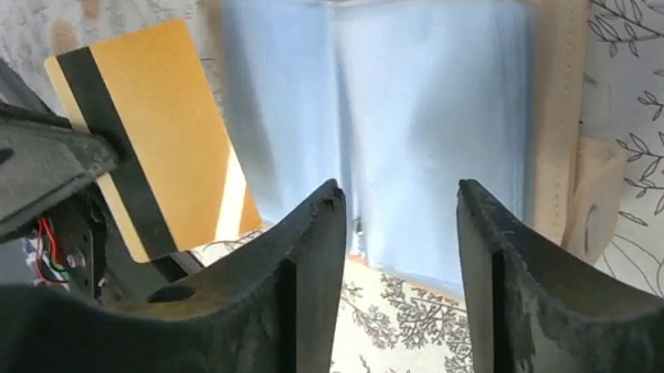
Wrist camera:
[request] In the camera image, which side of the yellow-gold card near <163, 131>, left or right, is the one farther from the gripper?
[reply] left
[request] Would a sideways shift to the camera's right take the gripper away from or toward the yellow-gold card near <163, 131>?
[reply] away from
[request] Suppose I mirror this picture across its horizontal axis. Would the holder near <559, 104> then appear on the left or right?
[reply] right
